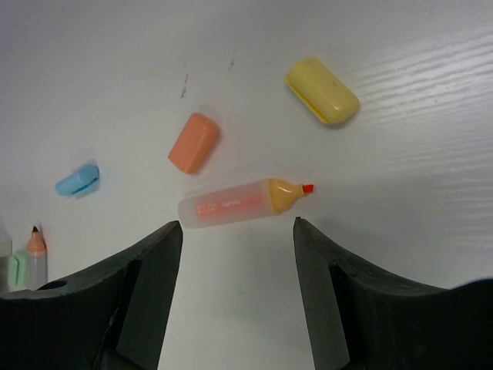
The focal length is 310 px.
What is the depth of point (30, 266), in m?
0.337
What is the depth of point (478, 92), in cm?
14.5
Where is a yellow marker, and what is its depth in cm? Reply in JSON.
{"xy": [313, 84], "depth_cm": 16.4}
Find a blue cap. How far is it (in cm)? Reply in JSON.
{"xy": [86, 176], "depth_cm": 27.5}
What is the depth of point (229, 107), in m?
0.209
